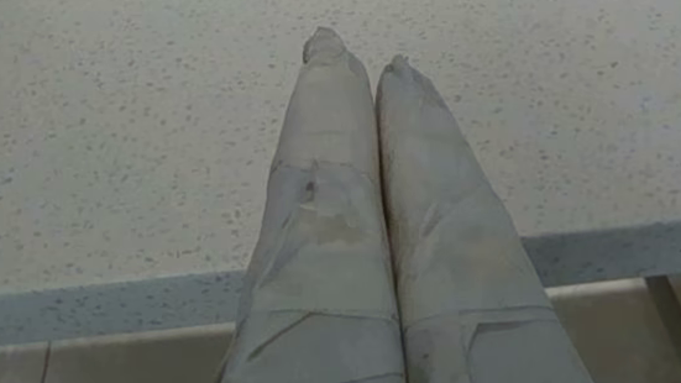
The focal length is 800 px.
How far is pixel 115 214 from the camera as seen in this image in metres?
0.362

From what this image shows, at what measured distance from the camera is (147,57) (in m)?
0.437

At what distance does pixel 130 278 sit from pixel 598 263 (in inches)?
8.16

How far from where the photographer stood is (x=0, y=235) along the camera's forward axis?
36.2 cm

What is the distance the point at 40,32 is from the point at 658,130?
345mm

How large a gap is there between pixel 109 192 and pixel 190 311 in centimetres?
6.8

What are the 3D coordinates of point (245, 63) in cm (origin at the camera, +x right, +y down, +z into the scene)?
(-5.2, -6.9, 42.7)

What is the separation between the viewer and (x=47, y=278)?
0.347 metres

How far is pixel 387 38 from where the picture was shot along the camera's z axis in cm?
42.7

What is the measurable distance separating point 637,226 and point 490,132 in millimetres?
78

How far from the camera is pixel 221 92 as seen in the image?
0.414 m

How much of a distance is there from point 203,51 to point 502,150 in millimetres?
174

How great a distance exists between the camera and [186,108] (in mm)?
407

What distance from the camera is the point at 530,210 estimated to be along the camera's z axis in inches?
13.89

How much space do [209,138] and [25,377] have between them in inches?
42.30

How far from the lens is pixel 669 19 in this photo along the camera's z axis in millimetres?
431

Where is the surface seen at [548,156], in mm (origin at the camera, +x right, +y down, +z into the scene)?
(96, -16, 372)

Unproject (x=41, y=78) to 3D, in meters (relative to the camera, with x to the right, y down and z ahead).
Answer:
(-0.167, -0.063, 0.433)
